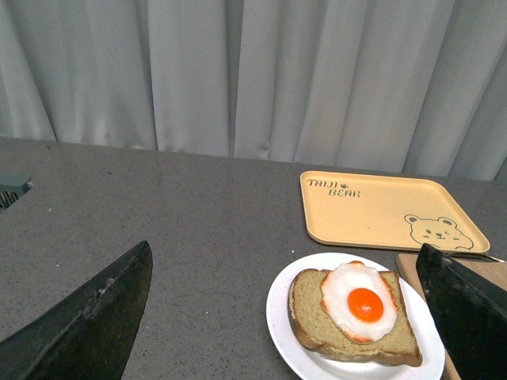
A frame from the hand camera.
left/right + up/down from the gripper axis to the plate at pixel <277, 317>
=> 0.7 in right, 9.4 in down
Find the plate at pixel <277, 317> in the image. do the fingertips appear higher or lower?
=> higher
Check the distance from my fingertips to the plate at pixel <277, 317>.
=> 11.5 in
